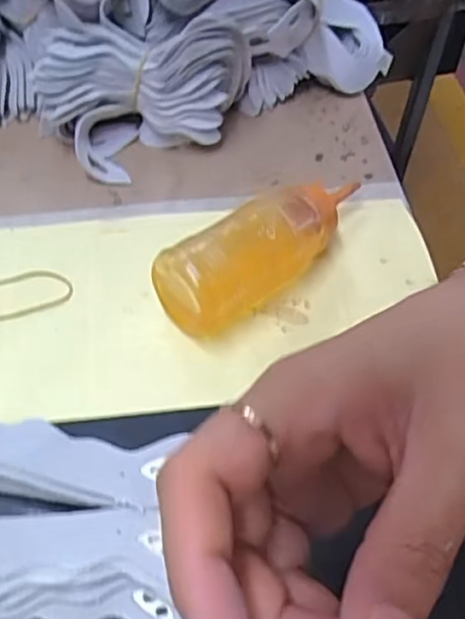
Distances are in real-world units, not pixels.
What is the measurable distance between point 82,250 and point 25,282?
0.041 m

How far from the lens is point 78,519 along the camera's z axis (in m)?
0.270

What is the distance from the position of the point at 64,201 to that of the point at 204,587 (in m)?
0.339

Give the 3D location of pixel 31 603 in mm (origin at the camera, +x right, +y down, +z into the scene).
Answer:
(-79, 116, 255)

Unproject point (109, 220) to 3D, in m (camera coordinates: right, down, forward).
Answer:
(-0.079, -0.057, 0.422)

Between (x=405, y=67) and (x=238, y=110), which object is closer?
(x=238, y=110)

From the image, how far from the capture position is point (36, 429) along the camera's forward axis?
0.957ft

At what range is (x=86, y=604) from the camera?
0.846ft

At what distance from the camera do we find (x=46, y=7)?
46.1cm

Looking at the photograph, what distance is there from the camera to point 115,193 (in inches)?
17.29

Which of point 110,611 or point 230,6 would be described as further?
point 230,6

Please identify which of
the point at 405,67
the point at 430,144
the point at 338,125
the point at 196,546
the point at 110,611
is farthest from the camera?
the point at 430,144

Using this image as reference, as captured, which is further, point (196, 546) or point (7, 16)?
point (7, 16)

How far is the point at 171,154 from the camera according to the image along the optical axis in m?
0.465

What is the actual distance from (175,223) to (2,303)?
120 millimetres

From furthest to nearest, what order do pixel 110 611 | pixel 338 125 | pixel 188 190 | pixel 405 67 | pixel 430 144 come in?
pixel 430 144
pixel 405 67
pixel 338 125
pixel 188 190
pixel 110 611

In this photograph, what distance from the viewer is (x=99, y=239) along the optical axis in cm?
41.2

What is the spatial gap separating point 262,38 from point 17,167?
19.0 cm

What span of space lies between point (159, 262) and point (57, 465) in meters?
0.124

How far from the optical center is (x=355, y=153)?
0.470 m

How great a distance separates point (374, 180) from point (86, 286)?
20.9 cm

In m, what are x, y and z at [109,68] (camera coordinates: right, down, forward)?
(-0.081, -0.158, 0.433)

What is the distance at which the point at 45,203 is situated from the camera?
1.416 feet
